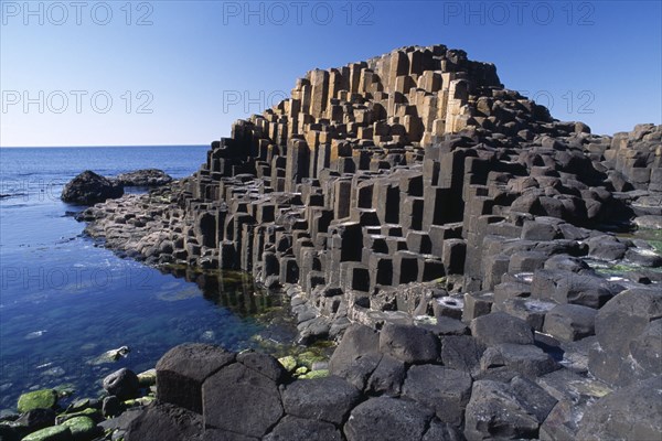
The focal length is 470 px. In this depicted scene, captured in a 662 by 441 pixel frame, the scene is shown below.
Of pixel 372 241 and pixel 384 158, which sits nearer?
pixel 372 241

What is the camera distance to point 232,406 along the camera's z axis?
4.34 metres

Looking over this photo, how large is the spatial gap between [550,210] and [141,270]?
1649 cm

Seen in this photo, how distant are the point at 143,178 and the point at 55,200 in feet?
46.9

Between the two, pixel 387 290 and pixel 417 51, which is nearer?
pixel 387 290

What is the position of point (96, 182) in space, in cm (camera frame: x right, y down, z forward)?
(-2371, -385, 4794)

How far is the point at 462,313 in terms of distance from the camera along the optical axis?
26.2ft

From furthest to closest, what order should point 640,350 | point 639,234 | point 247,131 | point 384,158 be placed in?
point 247,131 → point 384,158 → point 639,234 → point 640,350

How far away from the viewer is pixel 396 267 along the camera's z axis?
40.4ft

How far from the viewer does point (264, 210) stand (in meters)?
19.8

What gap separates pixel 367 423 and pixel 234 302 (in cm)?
1251

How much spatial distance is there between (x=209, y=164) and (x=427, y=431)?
2744 cm

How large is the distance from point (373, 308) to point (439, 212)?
3144mm

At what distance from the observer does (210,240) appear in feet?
71.1

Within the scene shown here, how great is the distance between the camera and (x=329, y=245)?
1484 centimetres

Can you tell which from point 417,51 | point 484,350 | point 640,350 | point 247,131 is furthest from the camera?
point 247,131

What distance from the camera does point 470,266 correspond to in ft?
37.4

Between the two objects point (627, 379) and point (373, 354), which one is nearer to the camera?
point (627, 379)

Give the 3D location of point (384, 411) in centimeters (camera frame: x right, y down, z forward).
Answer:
(46, 163, 405)

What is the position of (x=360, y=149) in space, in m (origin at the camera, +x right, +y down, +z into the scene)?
(1.32, -3.21, 21.38)

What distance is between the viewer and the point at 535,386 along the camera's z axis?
417cm

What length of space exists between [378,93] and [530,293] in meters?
21.3

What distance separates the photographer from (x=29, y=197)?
5278 centimetres
